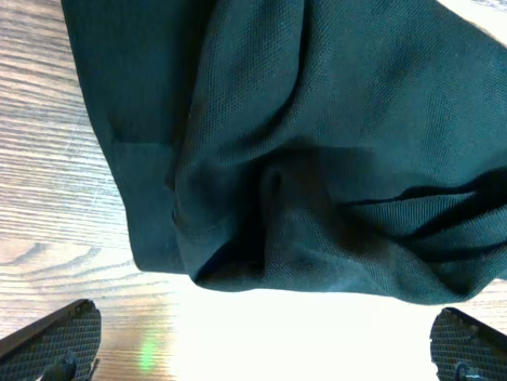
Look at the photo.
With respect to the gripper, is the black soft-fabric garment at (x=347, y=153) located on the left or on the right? right
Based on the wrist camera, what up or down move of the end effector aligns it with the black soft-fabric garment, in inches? up by 0.9
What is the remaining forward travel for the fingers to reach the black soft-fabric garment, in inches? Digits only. 2.7
